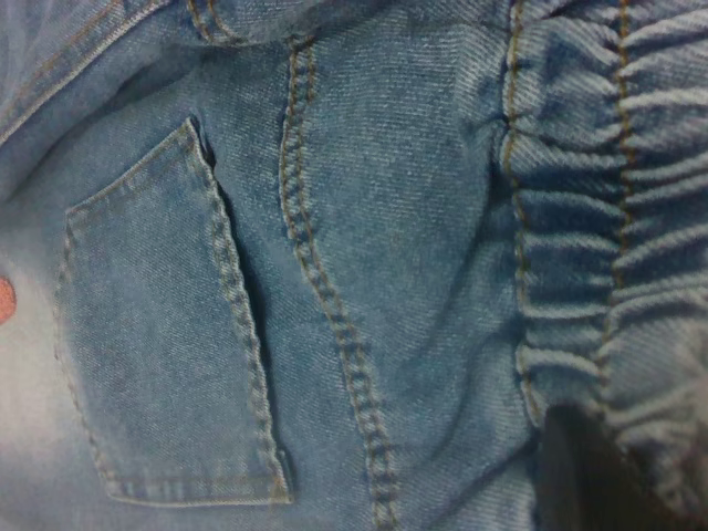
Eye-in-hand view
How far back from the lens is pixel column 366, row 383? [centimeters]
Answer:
17.0 centimeters.
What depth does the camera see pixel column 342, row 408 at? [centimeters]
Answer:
17.7 centimeters.
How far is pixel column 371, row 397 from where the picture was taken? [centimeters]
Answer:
16.9 centimeters.
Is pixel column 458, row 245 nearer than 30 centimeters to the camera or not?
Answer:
Yes.
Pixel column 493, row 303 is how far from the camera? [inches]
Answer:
5.4 inches.
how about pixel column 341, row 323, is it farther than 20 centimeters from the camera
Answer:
No.
